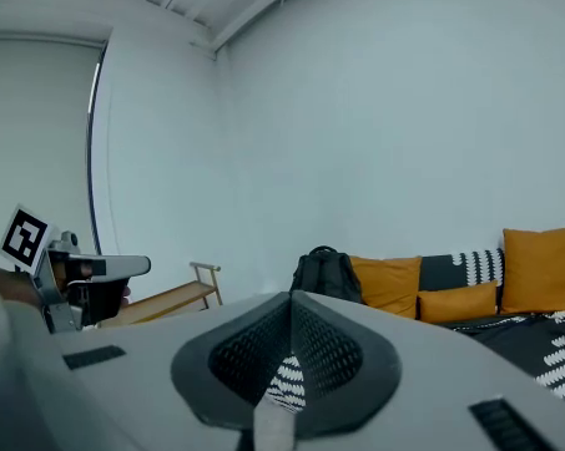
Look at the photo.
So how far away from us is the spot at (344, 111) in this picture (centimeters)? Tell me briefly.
I'd estimate 88.8 cm.
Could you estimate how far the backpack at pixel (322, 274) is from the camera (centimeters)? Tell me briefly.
84.8 cm or so.
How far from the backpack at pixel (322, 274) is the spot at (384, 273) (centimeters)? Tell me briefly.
About 30.2 cm.
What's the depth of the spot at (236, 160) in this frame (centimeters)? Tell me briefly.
That's 141.4 cm.
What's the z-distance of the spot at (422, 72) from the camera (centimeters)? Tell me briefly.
Approximately 59.5 cm.
